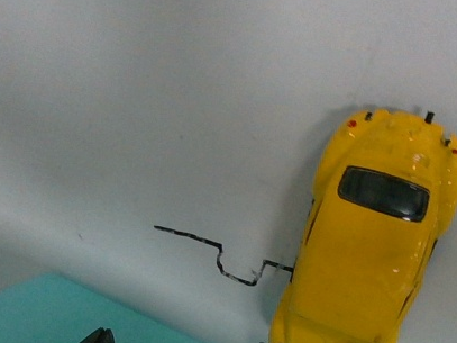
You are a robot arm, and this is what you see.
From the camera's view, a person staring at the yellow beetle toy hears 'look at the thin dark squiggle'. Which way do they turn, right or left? left
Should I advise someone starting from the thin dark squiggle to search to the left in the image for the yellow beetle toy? no
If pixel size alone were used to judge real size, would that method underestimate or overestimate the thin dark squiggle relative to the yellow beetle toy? underestimate
